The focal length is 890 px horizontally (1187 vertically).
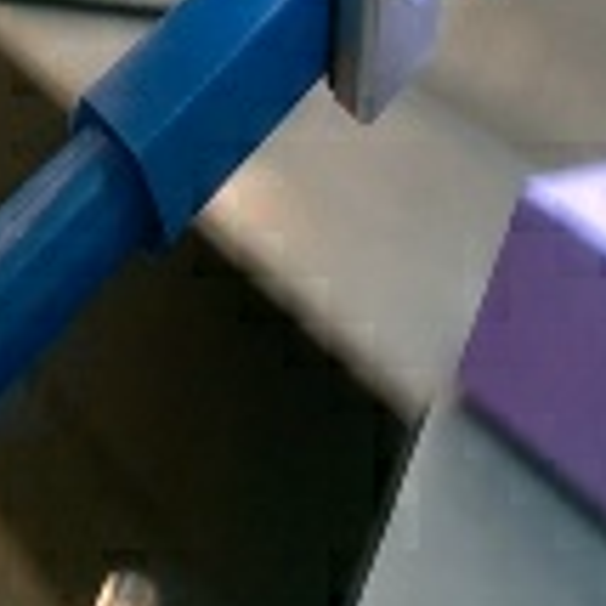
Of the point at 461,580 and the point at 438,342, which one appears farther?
the point at 438,342

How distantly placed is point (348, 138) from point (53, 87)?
276mm

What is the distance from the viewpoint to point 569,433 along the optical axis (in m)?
0.251

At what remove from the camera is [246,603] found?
155 millimetres

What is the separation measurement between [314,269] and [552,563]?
109mm

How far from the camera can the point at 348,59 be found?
0.137m

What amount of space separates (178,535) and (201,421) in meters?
0.017

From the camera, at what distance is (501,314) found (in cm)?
25.8

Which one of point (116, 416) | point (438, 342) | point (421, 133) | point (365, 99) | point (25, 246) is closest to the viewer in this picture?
point (25, 246)

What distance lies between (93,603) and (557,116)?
17.90 inches

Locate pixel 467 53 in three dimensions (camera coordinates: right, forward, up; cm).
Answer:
(10.5, 56.3, 12.1)

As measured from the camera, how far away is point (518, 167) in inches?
21.32

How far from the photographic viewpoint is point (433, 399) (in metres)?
0.265

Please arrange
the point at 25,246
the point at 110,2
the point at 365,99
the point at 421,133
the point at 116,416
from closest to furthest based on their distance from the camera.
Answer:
the point at 25,246 < the point at 365,99 < the point at 116,416 < the point at 110,2 < the point at 421,133

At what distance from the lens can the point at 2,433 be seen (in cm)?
16.4

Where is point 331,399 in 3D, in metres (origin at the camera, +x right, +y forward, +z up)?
(0.004, 0.143, -0.011)

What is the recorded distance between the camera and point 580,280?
0.244m

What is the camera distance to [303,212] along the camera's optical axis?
336 millimetres

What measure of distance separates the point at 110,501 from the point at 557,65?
44.2 cm

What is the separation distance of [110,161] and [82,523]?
0.185ft

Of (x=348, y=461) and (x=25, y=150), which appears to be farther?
(x=25, y=150)

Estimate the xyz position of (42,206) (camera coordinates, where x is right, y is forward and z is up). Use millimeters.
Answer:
(-36, 121, 10)

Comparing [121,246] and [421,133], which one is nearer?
[121,246]
